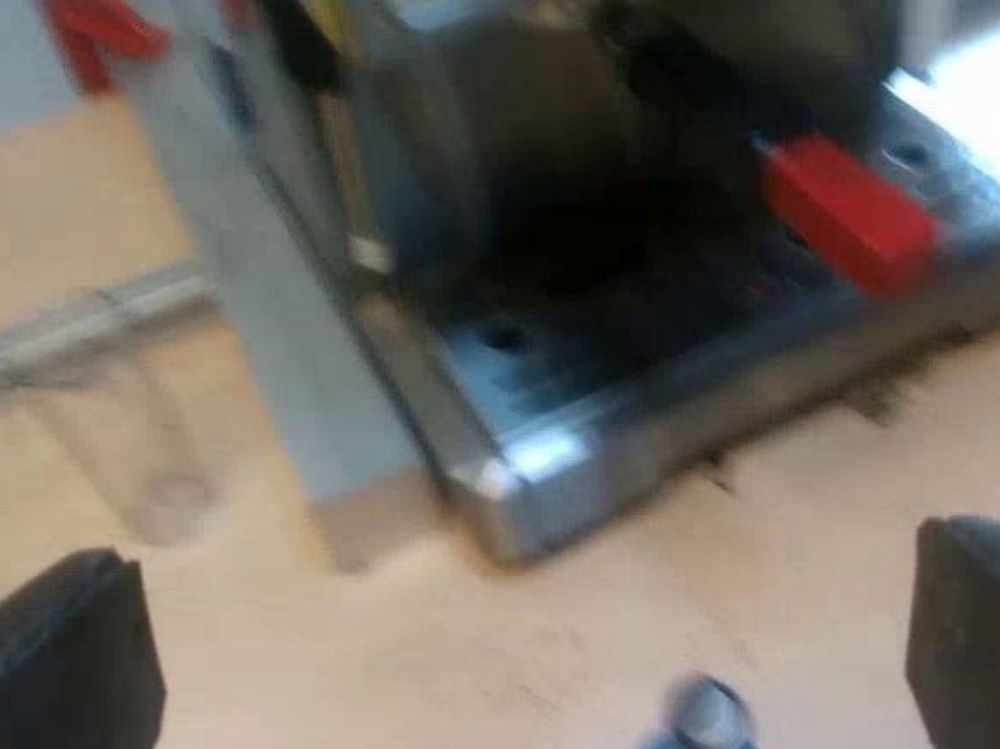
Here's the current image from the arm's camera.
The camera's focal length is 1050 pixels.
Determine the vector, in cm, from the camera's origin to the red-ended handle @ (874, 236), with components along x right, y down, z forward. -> [9.7, -3.4, 27.1]
